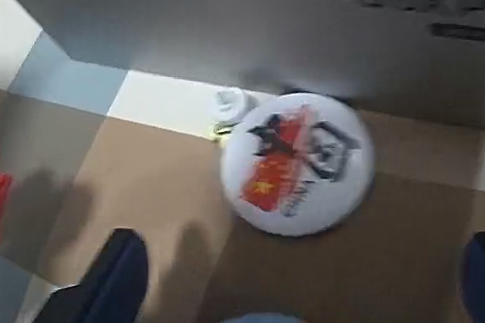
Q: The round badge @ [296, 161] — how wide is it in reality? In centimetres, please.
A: 4 centimetres or so.
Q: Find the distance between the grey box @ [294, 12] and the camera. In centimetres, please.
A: That's 12 centimetres.
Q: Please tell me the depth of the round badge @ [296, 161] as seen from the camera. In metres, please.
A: Estimated at 0.14 metres.
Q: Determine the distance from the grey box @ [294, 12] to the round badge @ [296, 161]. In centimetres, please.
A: Roughly 4 centimetres in a straight line.
